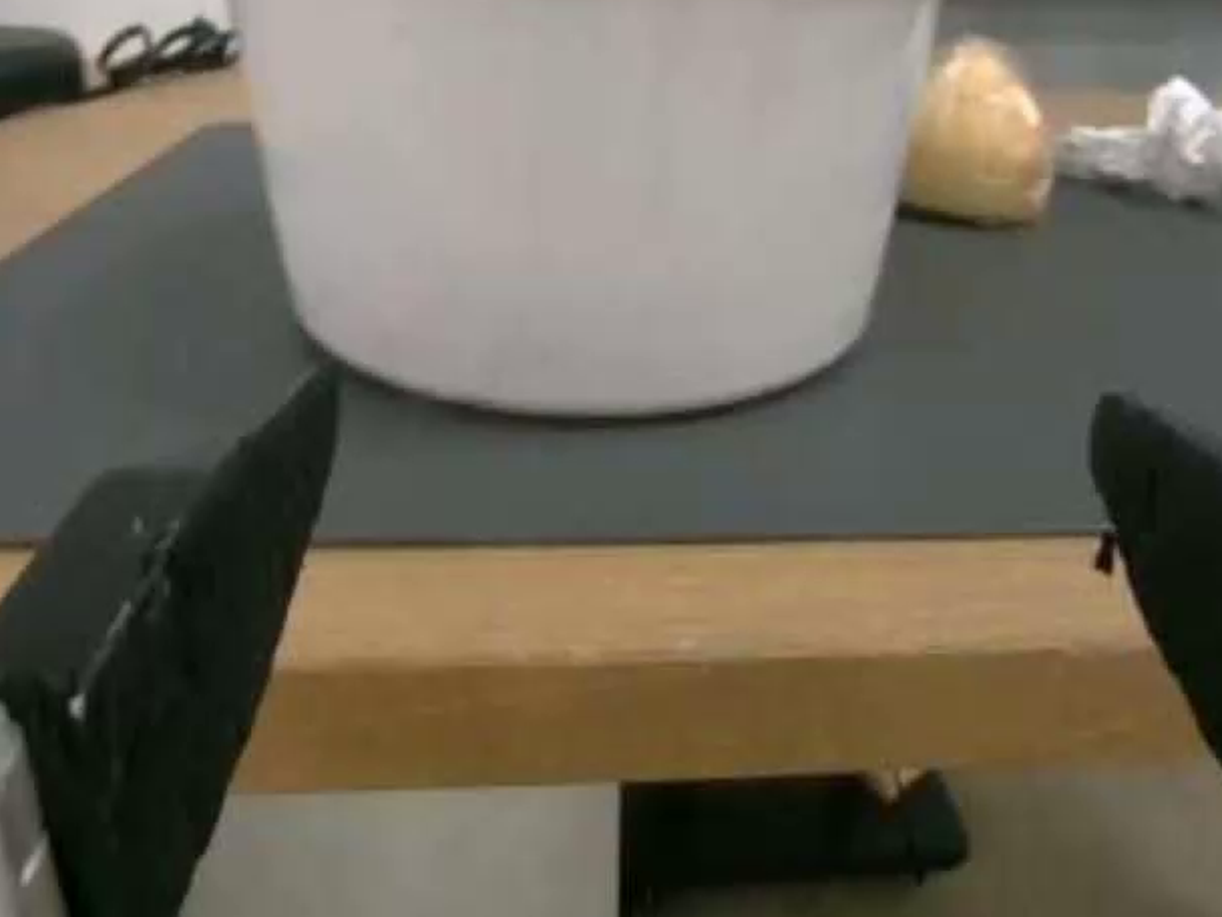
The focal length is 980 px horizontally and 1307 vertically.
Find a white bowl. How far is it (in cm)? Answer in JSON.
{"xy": [587, 155], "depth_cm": 22.7}
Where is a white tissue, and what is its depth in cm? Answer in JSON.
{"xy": [1196, 151], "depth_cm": 46.6}
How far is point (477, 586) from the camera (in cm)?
20.5
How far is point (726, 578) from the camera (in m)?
0.21
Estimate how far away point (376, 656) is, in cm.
19.0
